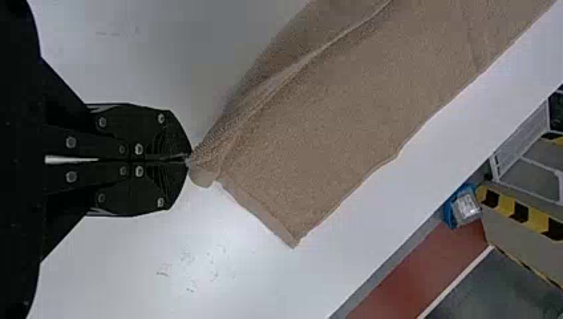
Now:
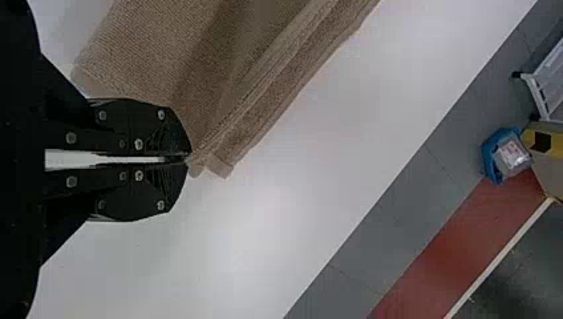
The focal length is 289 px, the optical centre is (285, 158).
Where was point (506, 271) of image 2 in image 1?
[448, 306]
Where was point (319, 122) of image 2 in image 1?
[362, 208]
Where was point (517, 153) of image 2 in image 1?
[471, 205]
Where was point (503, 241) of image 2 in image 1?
[449, 279]
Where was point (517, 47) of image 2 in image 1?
hidden
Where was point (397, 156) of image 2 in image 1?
[404, 231]
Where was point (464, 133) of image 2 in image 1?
hidden
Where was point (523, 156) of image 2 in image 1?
[476, 208]
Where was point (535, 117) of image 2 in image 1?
[489, 177]
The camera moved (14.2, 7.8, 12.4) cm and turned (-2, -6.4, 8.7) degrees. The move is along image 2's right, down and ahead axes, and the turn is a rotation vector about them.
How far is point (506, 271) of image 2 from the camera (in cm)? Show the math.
In image 1: (448, 306)
Lens distortion: small
Without the rotation = (448, 306) rotated by (2, 6.4, -8.7) degrees = (512, 274)
Shift in x = 512 - 506 = 6 px, too small to triangulate
Estimated depth ~ 242.9 cm
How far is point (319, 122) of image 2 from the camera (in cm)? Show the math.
In image 1: (362, 208)
Lens distortion: small
Without the rotation = (362, 208) rotated by (2, 6.4, -8.7) degrees = (403, 184)
Shift in x = 403 - 319 = 84 px
Pixels from centre = 403 - 285 = 118 px
Depth = (focal length * move right - pixels from centre * move ahead) / shift = (289 * 14.2 - 118 * 12.4) / 84 = (4103.8 - 1463.2) / 84 = 2640.6 / 84 = 31.4 cm
